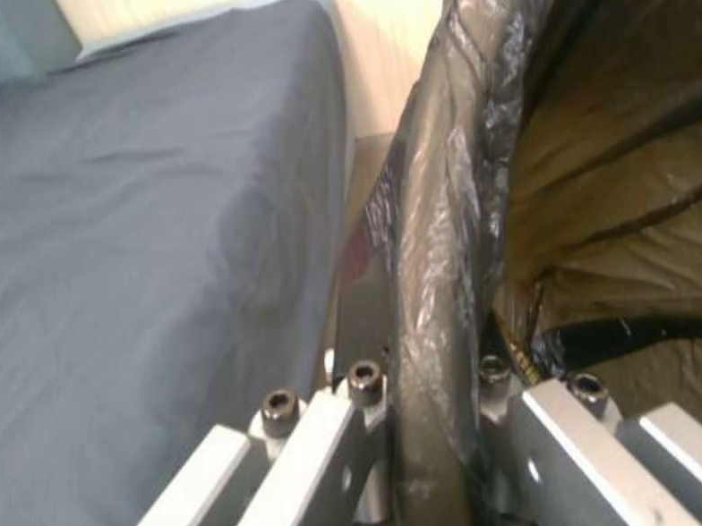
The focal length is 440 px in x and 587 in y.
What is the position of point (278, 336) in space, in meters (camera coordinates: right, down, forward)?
(-0.074, 0.058, 0.456)

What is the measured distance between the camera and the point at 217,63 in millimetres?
647

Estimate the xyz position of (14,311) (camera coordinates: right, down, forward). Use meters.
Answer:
(-0.323, 0.035, 0.426)

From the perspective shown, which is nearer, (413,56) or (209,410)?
(209,410)

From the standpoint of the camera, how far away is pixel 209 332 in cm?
36.8

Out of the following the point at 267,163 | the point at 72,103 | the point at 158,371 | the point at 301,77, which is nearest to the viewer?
the point at 158,371

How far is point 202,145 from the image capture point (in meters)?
0.517

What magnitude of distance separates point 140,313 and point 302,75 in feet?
1.117

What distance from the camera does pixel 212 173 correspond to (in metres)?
0.474

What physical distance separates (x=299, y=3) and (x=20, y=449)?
1.945 ft

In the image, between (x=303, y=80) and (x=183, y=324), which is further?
(x=303, y=80)

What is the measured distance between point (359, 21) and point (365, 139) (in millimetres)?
205

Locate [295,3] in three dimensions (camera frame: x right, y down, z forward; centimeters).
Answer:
(-9.0, -31.9, 71.3)

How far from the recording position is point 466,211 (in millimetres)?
105

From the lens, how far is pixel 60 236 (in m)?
0.483

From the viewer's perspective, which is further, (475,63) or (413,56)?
(413,56)

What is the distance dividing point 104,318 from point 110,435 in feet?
0.328

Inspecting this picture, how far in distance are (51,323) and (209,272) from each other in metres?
0.149

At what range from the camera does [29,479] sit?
12.04 inches

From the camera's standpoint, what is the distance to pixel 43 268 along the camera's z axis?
45.4cm

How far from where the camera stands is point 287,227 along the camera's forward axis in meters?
0.497

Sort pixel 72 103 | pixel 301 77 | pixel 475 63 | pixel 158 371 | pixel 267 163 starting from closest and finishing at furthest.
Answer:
pixel 475 63 < pixel 158 371 < pixel 267 163 < pixel 301 77 < pixel 72 103

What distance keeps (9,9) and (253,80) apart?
22.22 inches
